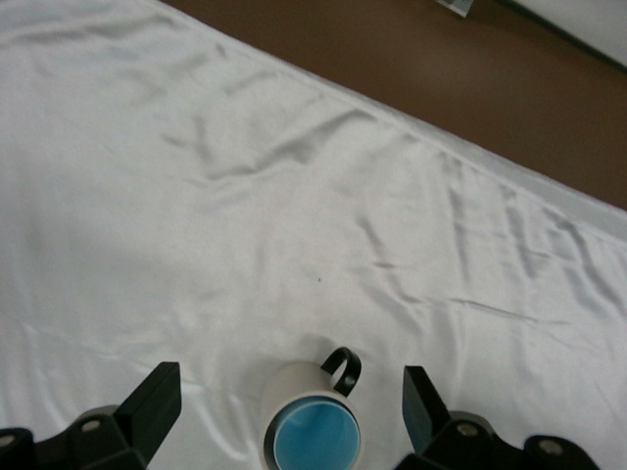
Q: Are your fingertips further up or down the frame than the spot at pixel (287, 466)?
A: In the frame, the fingertips appear further up.
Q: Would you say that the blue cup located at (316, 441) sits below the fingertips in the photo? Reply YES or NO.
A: YES.
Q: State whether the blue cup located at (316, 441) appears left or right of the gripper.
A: Should be right.
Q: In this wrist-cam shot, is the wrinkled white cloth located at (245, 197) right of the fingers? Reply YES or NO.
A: NO
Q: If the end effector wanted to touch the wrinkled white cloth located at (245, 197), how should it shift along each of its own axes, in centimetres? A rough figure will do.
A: You'd move 6 cm left, 9 cm up and 24 cm forward.
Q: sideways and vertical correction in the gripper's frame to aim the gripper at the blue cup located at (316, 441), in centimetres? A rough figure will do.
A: The alignment correction needed for the blue cup located at (316, 441) in the gripper's frame is 1 cm right and 13 cm down.
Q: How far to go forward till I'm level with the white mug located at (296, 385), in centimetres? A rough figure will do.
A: 18 cm ahead.
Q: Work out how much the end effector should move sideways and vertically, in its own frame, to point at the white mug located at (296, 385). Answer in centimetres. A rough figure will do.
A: Aligning the claw with the white mug located at (296, 385) in gripper coordinates takes 1 cm left and 9 cm down.
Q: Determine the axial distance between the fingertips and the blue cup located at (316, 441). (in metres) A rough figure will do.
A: Around 0.16 m to go.
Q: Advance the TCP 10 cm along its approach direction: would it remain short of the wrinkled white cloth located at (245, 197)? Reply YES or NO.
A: YES
